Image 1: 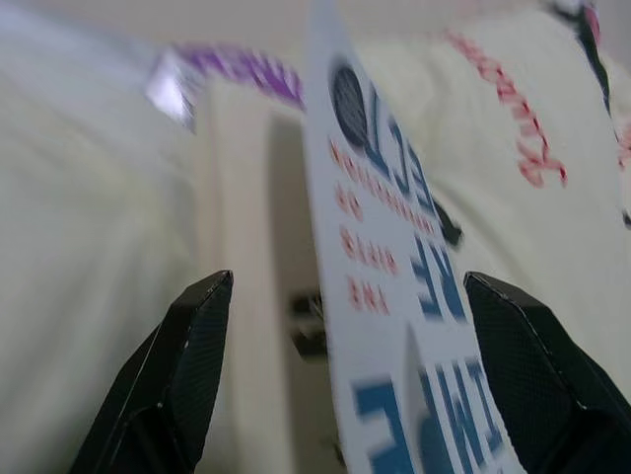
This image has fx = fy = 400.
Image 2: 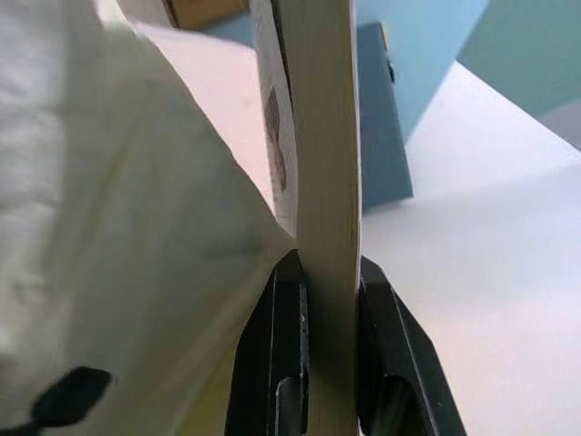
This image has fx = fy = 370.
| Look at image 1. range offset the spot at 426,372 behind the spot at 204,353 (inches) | 1.9 |
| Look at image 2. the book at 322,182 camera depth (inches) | 3.1 |
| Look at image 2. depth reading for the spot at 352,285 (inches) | 3.0 |
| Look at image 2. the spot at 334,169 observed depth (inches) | 3.1 |
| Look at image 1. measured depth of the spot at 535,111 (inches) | 12.9 |
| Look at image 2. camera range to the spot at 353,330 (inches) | 3.1 |
